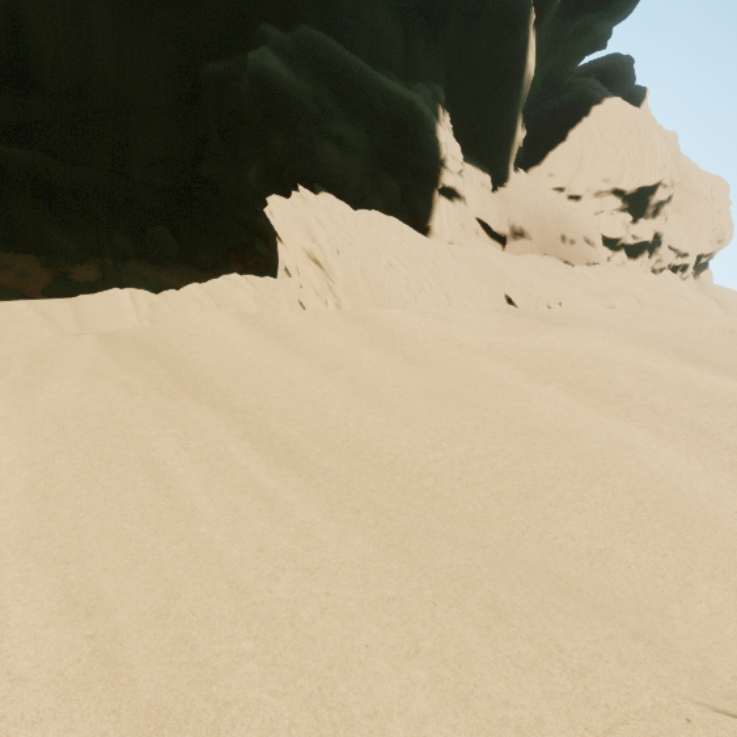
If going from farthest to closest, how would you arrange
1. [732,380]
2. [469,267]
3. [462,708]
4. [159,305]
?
[469,267] > [159,305] > [732,380] > [462,708]

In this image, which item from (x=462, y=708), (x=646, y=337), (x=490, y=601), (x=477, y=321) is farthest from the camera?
(x=477, y=321)

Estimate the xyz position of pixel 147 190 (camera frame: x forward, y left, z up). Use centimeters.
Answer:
(2192, 1106, 890)

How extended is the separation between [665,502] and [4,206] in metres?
24.4

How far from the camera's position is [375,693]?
1.18 meters

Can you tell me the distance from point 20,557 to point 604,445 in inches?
102

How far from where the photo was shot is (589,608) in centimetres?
148

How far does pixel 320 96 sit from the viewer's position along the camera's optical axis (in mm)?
21006

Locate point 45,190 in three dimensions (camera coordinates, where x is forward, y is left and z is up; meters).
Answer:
(19.10, 13.96, 7.67)

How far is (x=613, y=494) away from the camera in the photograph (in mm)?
1866

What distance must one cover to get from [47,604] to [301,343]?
2.20 metres

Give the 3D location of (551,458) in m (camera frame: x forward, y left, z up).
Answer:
(2.00, -0.90, -0.45)

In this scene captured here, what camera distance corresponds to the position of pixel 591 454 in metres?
2.03

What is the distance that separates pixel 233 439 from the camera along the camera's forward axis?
2.36m

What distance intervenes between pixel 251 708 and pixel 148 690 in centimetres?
31

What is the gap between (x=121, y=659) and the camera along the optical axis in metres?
1.29

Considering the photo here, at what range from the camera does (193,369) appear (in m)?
3.04

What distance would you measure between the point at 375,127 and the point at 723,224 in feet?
230

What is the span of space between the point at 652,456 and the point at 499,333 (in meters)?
1.54

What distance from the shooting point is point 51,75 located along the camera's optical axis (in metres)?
15.3

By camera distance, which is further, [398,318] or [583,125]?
[583,125]

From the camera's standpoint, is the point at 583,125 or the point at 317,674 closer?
the point at 317,674

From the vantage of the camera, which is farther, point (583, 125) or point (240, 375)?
point (583, 125)
